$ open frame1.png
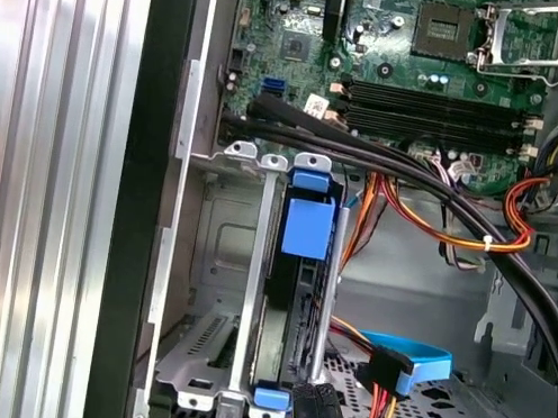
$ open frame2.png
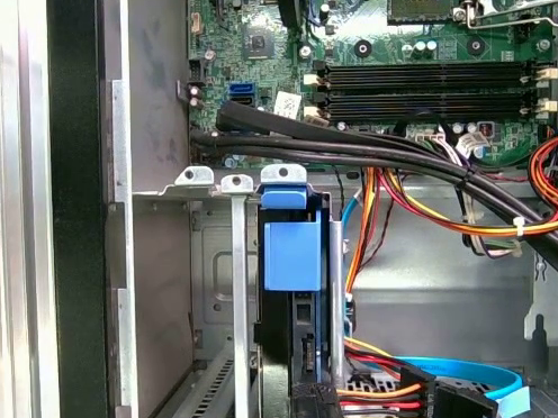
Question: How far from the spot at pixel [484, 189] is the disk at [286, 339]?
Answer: roughly 13.8 centimeters

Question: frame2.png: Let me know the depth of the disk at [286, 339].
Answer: roughly 17.1 centimeters

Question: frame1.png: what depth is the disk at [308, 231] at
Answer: roughly 20.8 centimeters

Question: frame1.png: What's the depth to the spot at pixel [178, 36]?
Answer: roughly 19.4 centimeters

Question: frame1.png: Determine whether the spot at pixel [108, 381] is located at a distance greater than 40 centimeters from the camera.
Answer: no

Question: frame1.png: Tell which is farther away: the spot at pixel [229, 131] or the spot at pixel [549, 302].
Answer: the spot at pixel [229, 131]

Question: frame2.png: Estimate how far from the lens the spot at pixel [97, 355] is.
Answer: roughly 15.8 centimeters

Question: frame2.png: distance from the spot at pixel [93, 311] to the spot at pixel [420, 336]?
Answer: roughly 23.9 centimeters

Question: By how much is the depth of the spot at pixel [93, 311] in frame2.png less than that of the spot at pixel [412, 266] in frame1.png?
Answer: 20.3 centimeters

